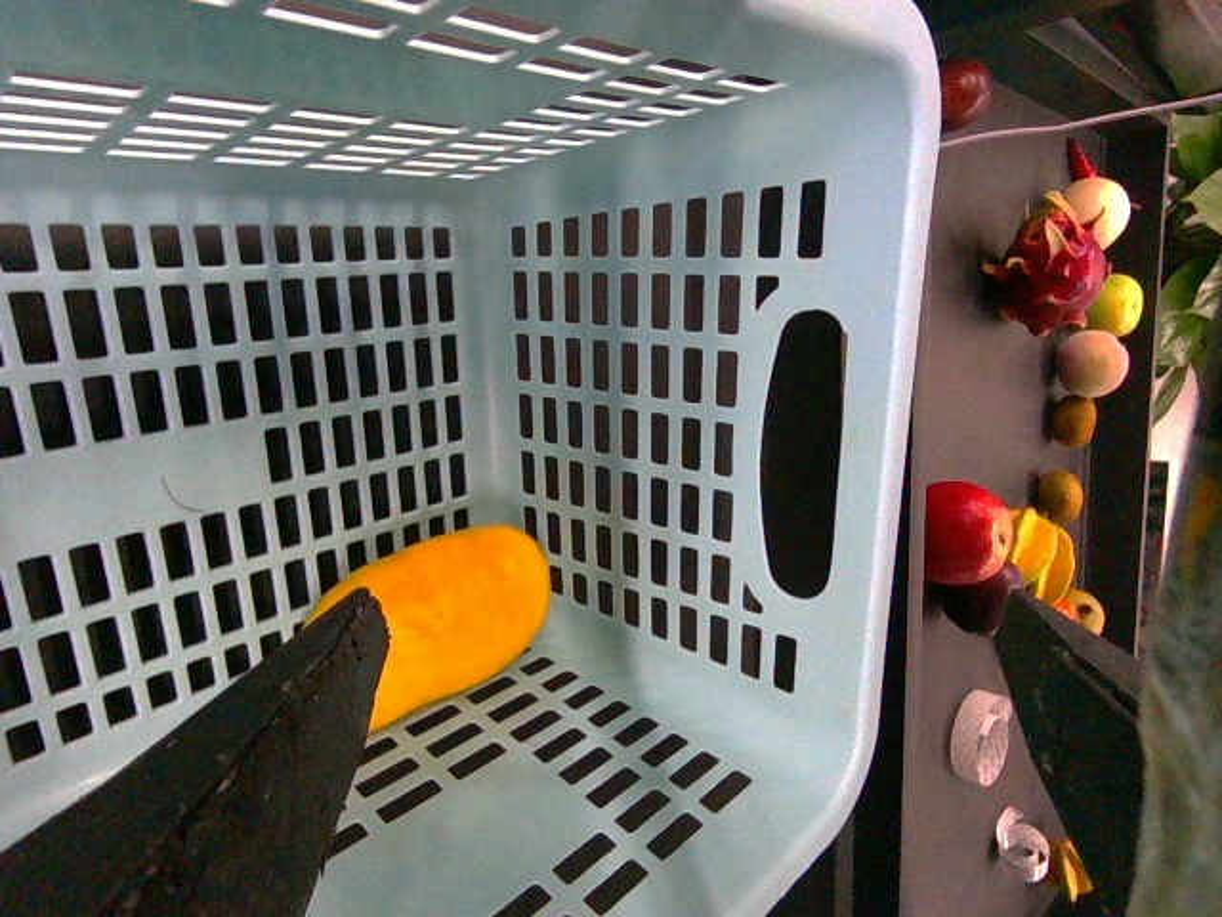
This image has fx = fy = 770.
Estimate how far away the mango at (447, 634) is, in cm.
34.3
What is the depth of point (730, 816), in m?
0.269
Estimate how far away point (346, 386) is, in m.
0.325
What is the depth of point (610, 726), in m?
0.315
